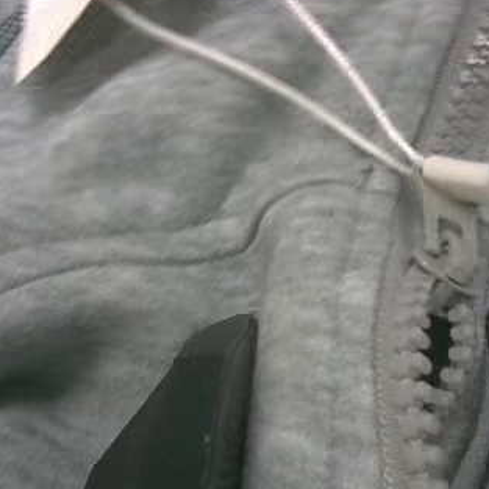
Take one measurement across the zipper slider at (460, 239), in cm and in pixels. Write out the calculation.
True span ≈ 2.0 cm
Endpoints: (460, 160), (460, 288)
Span in pixels = 288 - 160 = 128 px
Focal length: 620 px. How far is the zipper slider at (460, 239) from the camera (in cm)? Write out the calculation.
Depth = focal length * true span / span in pixels = 620 * 2.0 / 128 = 9.7 cm
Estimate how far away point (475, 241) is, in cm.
10.0
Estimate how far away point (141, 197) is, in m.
0.109
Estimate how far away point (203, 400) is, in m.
0.074
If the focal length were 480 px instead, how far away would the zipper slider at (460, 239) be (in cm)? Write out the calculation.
Depth = focal length * true span / span in pixels = 480 * 2.0 / 128 = 7.5 cm
